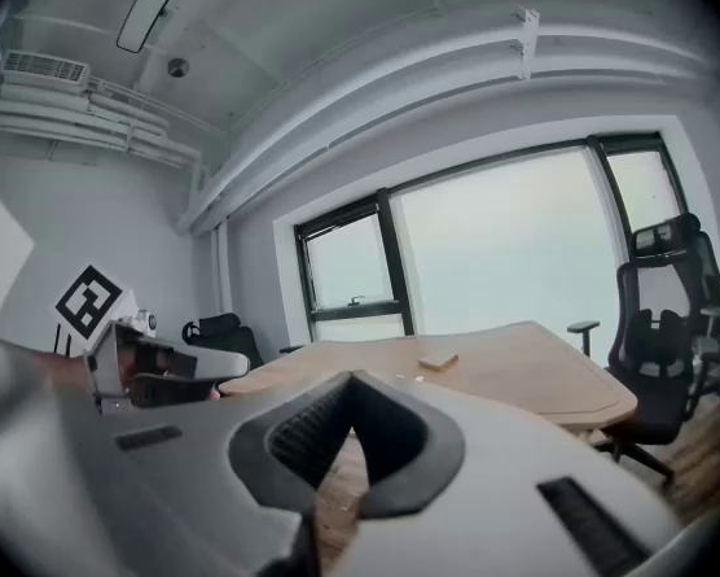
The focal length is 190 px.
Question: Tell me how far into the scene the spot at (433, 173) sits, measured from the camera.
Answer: 4.1 ft

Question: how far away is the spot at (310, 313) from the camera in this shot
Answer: 5.8 ft

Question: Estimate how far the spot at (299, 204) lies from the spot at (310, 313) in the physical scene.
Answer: 3.2 ft

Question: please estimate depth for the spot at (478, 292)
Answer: 4.1 ft

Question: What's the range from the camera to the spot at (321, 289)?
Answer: 5.9 ft

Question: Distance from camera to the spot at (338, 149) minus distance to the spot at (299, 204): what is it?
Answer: -0.8 ft

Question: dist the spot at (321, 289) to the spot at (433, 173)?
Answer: 4.5 ft

